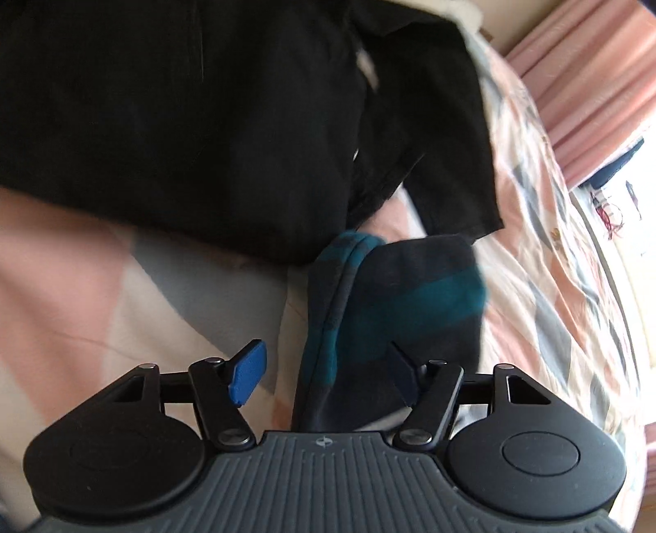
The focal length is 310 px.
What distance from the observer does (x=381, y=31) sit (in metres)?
0.256

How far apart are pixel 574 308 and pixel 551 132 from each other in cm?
105.6

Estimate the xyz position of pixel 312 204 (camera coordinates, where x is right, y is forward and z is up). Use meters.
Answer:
(-0.013, 0.207, 0.053)

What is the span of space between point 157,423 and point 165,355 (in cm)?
11.4

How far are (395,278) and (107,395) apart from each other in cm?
15.6

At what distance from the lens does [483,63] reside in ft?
1.042

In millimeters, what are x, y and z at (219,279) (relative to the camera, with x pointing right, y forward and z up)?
(-70, 186, 2)

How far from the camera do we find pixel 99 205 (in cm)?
12.7

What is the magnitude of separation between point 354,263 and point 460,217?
0.717 ft

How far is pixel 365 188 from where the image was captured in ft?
0.895

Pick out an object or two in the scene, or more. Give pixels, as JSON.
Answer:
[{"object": "black garment", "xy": [185, 123]}]

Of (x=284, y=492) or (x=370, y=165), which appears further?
(x=370, y=165)

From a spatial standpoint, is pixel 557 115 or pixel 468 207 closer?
pixel 468 207

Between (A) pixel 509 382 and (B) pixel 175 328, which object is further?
(B) pixel 175 328

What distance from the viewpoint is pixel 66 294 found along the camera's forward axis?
12.3cm

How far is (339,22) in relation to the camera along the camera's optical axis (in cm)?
19.7

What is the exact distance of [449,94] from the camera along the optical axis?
0.303m

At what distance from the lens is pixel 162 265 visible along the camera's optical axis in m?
0.165
